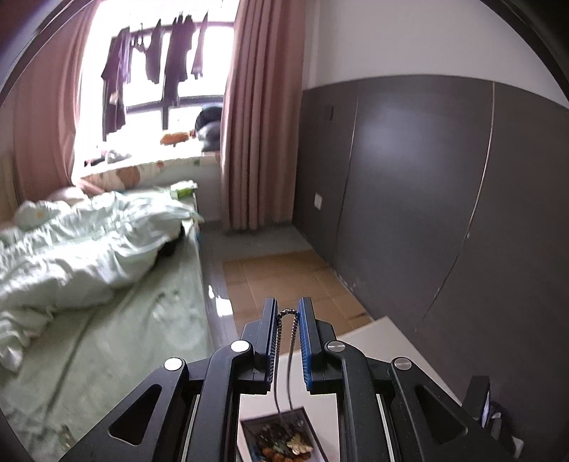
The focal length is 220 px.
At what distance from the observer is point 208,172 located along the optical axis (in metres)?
1.532

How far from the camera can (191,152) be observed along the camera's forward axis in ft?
5.005

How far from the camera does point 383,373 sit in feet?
0.202

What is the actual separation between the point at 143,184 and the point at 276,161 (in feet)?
3.446

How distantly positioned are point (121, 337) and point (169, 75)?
83.33 inches

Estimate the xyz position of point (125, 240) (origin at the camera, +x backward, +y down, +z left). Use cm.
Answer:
(-60.4, -2.3, 54.8)

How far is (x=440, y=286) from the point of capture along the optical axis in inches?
26.42

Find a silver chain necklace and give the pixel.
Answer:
(290, 355)

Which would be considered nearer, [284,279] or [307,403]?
[307,403]

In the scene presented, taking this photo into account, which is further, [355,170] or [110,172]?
[110,172]

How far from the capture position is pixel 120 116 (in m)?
1.267

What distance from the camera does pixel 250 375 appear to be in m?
0.064

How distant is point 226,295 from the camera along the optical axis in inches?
46.25

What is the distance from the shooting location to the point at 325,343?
77 mm

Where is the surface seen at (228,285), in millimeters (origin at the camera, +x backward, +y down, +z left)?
(-1243, 228, 339)

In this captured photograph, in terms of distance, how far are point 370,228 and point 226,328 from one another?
2.833ft

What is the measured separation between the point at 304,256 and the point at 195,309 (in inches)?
43.36

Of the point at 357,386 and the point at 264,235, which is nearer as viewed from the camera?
the point at 357,386

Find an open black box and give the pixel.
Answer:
(281,441)
